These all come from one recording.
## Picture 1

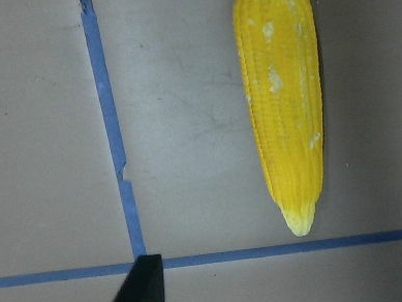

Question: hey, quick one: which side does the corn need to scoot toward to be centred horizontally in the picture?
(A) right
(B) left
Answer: (B)

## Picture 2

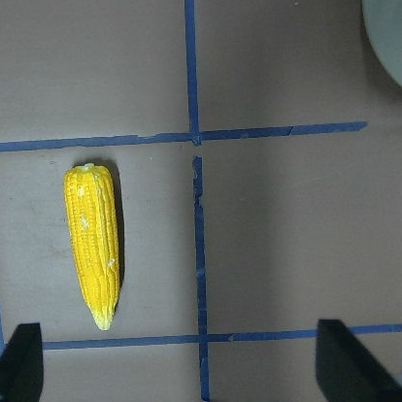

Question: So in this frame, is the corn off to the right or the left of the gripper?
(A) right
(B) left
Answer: (B)

